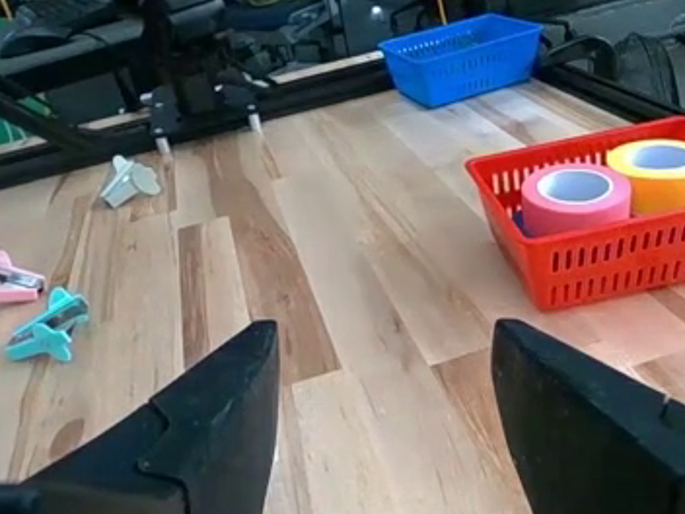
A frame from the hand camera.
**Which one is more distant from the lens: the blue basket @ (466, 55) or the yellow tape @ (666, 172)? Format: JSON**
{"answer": "blue basket"}

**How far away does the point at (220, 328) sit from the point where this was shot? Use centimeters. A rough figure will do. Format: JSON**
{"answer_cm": 40}

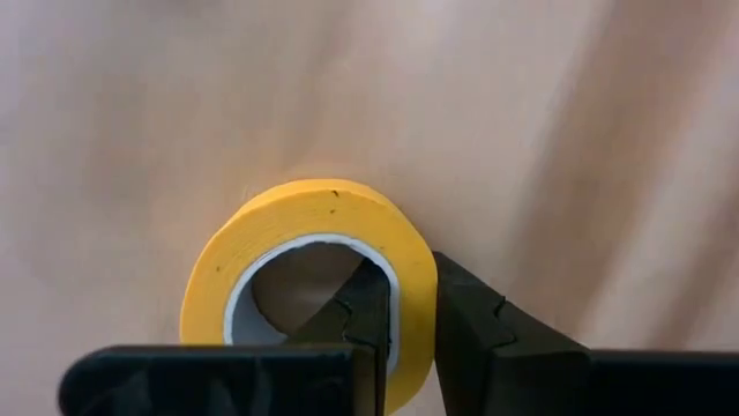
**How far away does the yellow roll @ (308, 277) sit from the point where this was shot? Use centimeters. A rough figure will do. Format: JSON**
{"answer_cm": 11}

